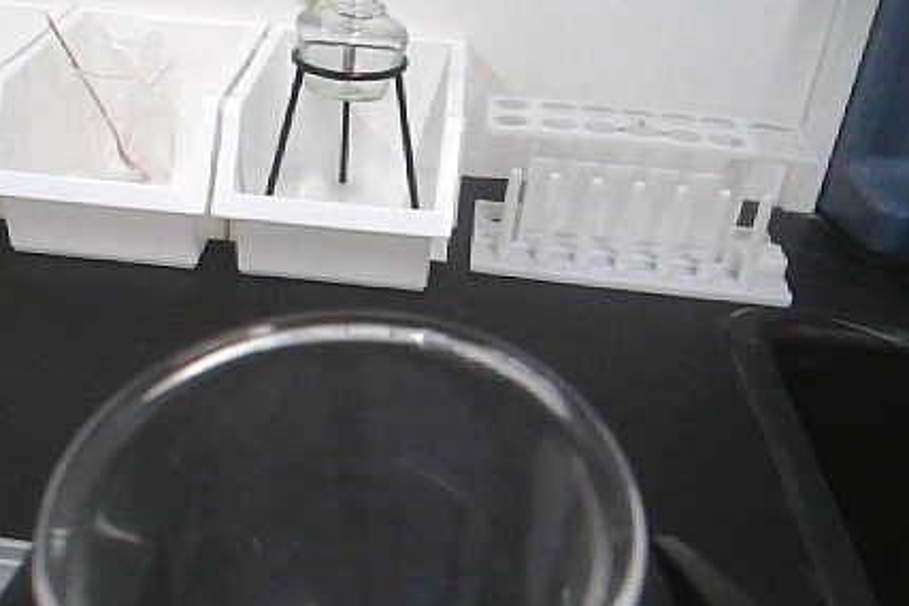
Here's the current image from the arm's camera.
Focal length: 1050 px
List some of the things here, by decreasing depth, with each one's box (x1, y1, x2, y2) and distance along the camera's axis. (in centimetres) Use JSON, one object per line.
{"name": "clear plastic beaker", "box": [81, 26, 175, 185], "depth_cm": 81.5}
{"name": "white test tube rack", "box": [470, 98, 813, 306], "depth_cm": 73.6}
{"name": "white plastic bin", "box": [213, 30, 466, 289], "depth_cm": 67.9}

